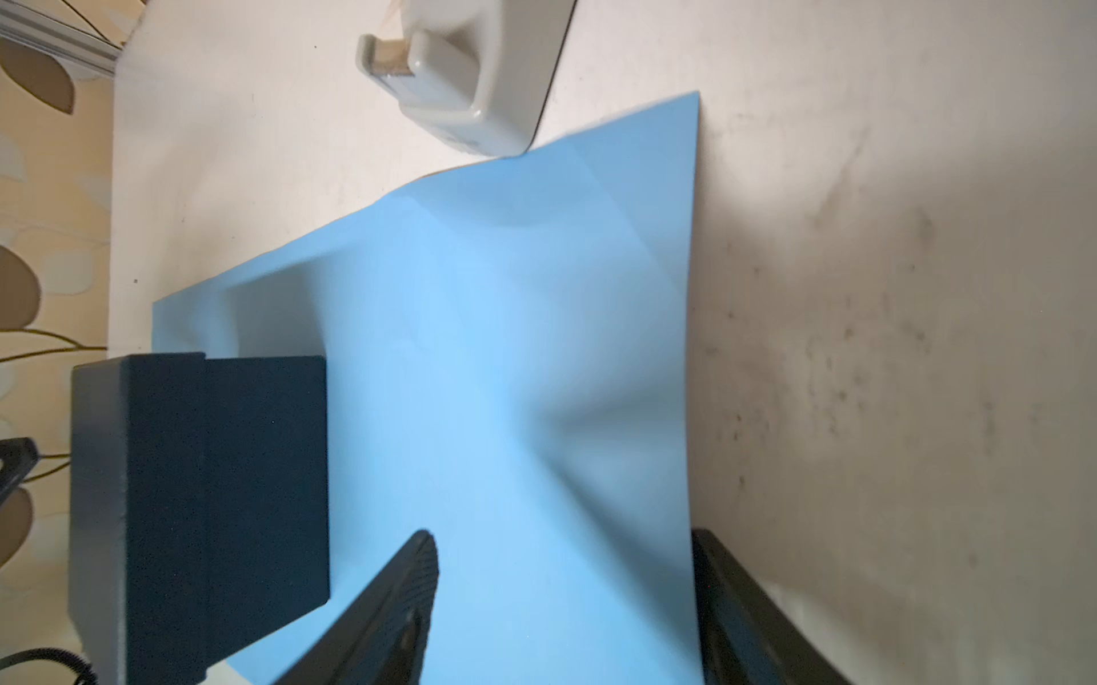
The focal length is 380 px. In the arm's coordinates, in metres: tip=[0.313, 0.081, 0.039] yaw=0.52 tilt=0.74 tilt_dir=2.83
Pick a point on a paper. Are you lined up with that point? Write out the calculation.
Paper: pixel (489, 301)
Spot straight below the gripper: (608, 509)
Offset right in the image ≈ -0.047 m
Offset up in the image ≈ 0.065 m
Image right, in the arm's axes = (cos(yaw), sin(yaw)) = (cos(0.52), sin(0.52)) = (0.868, 0.497)
Image up, in the arm's axes = (-sin(yaw), cos(yaw)) = (-0.497, 0.868)
Move = offset right · image right + offset up · image up = -0.047 · (0.868, 0.497) + 0.065 · (-0.497, 0.868) = (-0.073, 0.033) m
New position = tip + move = (0.313, 0.081) + (-0.073, 0.033) = (0.240, 0.114) m
Length of the move = √((-0.073)² + 0.033²) = 0.080 m
Lined up (within 0.02 m)? 0.080 ≥ 0.02, so no
